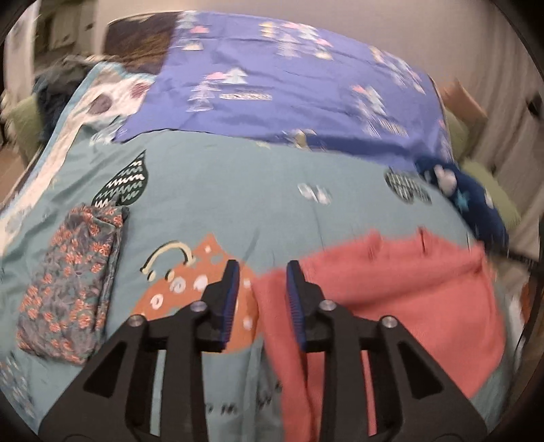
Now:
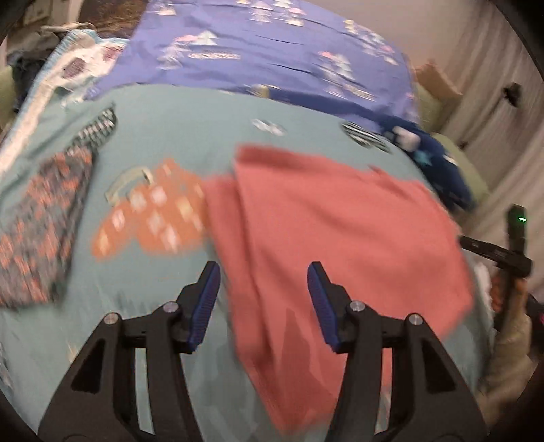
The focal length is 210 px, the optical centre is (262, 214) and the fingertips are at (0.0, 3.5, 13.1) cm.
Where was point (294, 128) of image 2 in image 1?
[339, 190]
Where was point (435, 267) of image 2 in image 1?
[472, 334]
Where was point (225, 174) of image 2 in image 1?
[274, 264]
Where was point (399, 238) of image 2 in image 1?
[443, 315]
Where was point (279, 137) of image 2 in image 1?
[326, 206]
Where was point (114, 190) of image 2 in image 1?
[151, 268]
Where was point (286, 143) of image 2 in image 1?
[333, 212]
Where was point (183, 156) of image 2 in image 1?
[225, 232]
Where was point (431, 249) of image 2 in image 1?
[471, 317]
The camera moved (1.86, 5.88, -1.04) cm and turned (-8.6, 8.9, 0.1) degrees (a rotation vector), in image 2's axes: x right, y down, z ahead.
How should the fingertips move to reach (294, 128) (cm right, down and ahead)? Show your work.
Match in image 1: (339, 190)
Lens distortion: too large to triangulate
Depth ≈ 31.9 cm
Right of the camera ≈ 5.1 cm
Down from the camera ≈ -14.1 cm
From the fingertips = (right, down, depth) - fingertips = (5.1, -14.1, 31.9) - (0.0, 3.5, 13.1) = (5.1, -17.6, 18.8) cm
Between the fingers? no
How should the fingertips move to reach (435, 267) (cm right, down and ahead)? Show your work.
Match in image 1: (472, 334)
Lens distortion: too large to triangulate
Depth ≈ 18.9 cm
Right of the camera ≈ 21.4 cm
Down from the camera ≈ 6.5 cm
From the fingertips = (right, down, depth) - fingertips = (21.4, 6.5, 18.9) - (0.0, 3.5, 13.1) = (21.4, 3.0, 5.8) cm
Between the fingers? no
